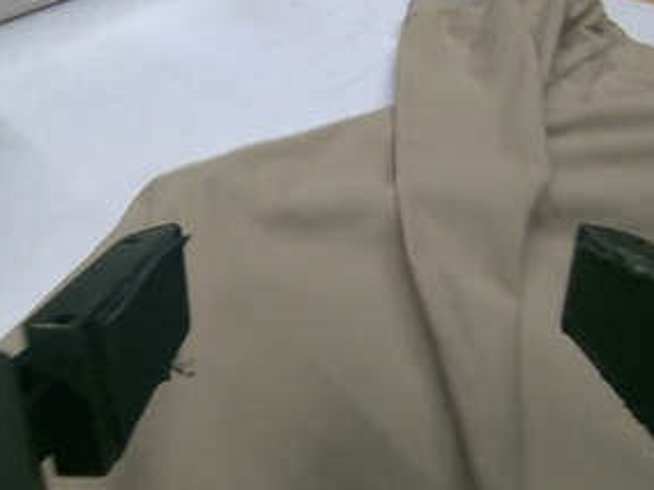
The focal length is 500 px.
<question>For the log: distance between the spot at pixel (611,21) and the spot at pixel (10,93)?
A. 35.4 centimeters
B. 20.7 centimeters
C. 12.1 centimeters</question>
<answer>A</answer>
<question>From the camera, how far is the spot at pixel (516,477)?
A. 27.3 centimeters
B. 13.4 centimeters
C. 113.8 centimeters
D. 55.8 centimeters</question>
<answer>B</answer>
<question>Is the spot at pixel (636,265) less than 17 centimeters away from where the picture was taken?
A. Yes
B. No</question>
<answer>A</answer>
